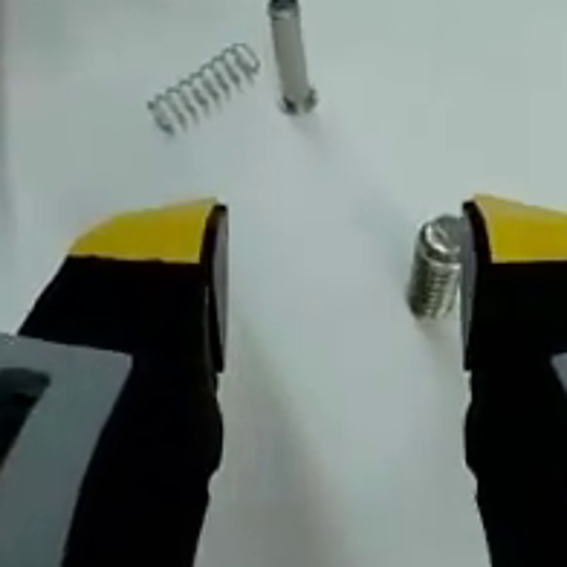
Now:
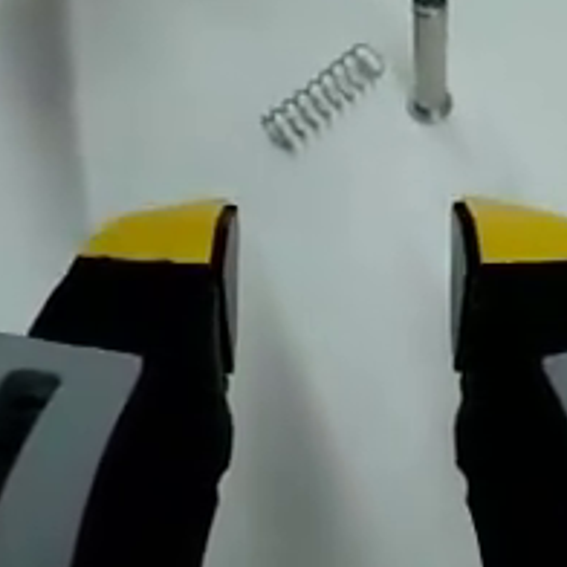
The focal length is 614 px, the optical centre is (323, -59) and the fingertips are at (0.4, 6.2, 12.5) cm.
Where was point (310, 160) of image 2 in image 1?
[189, 144]
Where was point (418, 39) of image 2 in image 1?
[276, 39]
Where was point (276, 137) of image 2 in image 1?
[160, 121]
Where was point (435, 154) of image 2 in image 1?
[300, 145]
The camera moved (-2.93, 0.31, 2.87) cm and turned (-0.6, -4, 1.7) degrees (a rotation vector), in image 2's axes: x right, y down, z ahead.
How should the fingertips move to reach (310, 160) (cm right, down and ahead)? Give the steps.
In image 1: (189, 144)
Lens distortion: too large to triangulate
Depth by eye ≈ 21.5 cm
Right of the camera ≈ -0.5 cm
Down from the camera ≈ 8.0 cm
Offset = (right, down, depth) − fingertips = (-0.5, 8.0, 21.5) − (0.4, 6.2, 12.5) = (-0.9, 1.8, 9.0) cm
Would the fingertips close on that exact spot? no
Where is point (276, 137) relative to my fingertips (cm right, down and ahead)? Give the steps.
In image 1: (160, 121)
Lens distortion: too large to triangulate
Depth by eye ≈ 22.2 cm
Right of the camera ≈ -1.8 cm
Down from the camera ≈ 7.4 cm
Offset = (right, down, depth) − fingertips = (-1.8, 7.4, 22.2) − (0.4, 6.2, 12.5) = (-2.2, 1.2, 9.7) cm
Would the fingertips close on that exact spot? no
